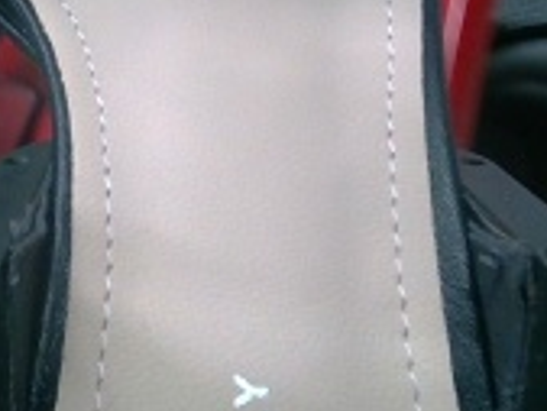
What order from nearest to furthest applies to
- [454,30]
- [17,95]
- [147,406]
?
[147,406], [454,30], [17,95]

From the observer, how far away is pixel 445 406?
7.7cm

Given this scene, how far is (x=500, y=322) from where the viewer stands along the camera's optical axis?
0.078 meters

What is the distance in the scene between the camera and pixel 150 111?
3.35 inches

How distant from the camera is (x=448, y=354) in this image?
78 millimetres

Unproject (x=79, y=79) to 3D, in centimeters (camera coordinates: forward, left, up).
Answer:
(8.3, 2.4, 1.5)

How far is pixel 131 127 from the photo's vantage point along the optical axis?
3.33 inches

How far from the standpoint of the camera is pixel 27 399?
0.073 meters

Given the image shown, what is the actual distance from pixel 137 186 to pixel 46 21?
2.3 centimetres

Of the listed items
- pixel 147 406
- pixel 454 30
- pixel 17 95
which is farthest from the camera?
pixel 17 95

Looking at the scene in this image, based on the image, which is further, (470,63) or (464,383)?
(470,63)

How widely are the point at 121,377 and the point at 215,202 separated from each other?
23 mm

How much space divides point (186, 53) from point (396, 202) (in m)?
0.031

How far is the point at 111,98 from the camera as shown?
0.276 ft

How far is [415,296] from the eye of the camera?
81mm

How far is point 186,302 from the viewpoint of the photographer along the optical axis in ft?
0.264

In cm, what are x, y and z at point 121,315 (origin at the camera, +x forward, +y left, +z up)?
(7.9, 1.7, -1.2)

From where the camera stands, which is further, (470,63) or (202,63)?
(470,63)

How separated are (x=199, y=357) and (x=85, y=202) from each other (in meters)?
0.023

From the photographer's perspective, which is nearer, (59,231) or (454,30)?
(59,231)

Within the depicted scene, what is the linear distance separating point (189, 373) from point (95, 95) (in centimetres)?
3.5

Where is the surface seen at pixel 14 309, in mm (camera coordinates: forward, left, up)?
(70, 26, -11)
